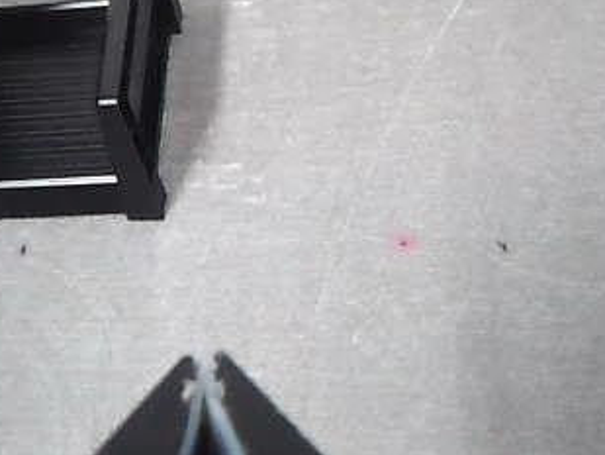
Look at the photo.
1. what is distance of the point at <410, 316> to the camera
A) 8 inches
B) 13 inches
B) 13 inches
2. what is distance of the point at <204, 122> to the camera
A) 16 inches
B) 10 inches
A) 16 inches
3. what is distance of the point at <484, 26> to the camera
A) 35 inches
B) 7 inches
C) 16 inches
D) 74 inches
C) 16 inches
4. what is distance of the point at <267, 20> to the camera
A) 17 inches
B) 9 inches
A) 17 inches
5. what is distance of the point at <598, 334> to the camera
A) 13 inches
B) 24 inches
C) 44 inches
A) 13 inches
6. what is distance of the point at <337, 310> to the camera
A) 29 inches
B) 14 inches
B) 14 inches
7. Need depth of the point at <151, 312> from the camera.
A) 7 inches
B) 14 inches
B) 14 inches
